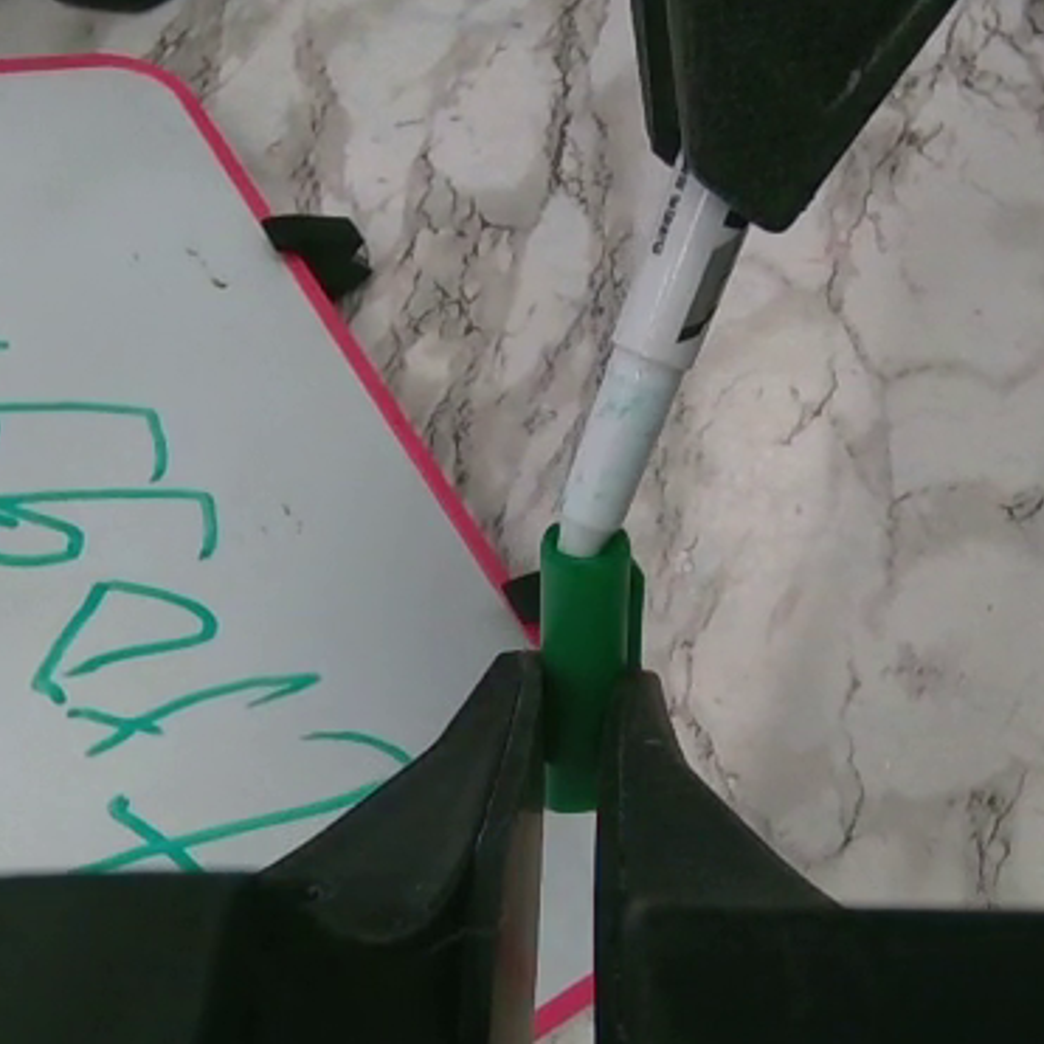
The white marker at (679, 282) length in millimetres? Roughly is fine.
43
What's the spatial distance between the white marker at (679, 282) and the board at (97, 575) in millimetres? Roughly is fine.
209
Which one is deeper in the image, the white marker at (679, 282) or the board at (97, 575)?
board
